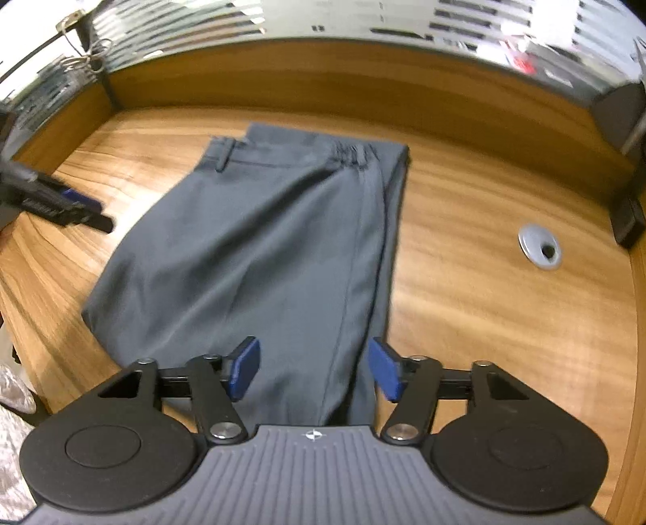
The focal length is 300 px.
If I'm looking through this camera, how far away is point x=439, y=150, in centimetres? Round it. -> 35 centimetres
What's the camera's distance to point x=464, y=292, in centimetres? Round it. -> 25 centimetres
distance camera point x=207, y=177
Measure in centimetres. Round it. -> 36 centimetres
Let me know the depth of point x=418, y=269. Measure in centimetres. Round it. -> 27 centimetres
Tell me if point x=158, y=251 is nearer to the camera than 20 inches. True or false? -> true
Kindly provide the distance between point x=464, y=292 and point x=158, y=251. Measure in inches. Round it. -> 13 inches
